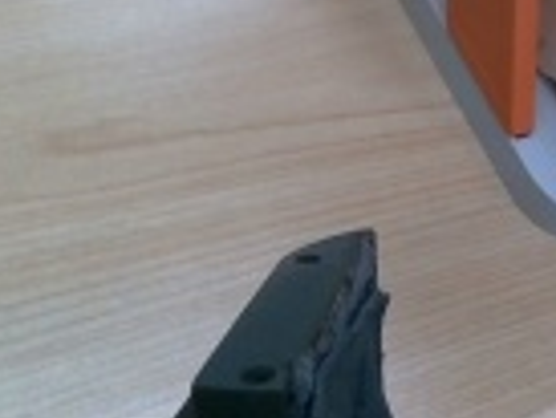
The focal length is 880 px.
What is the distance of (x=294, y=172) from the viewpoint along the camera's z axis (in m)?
0.221

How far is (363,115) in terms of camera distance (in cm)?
23.3

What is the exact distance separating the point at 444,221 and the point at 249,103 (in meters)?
0.056

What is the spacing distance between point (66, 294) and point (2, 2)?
7.9 cm

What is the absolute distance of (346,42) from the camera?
245 mm

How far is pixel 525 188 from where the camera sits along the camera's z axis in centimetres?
22.0

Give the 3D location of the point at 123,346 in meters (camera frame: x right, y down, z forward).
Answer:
(-0.030, 0.029, 0.192)

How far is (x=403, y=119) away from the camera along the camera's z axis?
234 mm

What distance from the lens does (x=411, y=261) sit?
0.212m

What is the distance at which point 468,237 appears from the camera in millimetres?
218

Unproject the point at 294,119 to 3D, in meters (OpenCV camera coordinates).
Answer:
(0.005, -0.022, 0.229)

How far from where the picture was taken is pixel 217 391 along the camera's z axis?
7.5cm

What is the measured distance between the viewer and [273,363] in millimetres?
78

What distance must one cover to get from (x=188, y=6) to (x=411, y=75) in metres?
0.059

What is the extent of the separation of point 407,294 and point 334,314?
12.4cm

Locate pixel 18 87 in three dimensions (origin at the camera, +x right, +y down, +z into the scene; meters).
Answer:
(-0.056, -0.027, 0.222)
